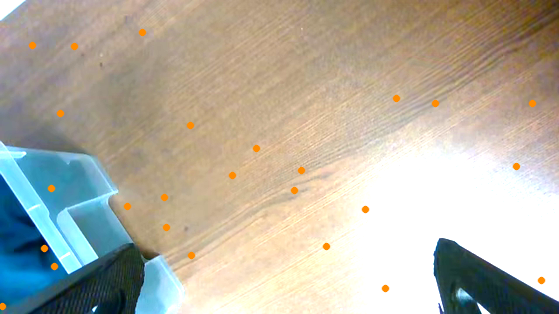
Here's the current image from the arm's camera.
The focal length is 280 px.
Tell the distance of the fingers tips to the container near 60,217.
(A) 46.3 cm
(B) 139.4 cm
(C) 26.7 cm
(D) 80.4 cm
(C)
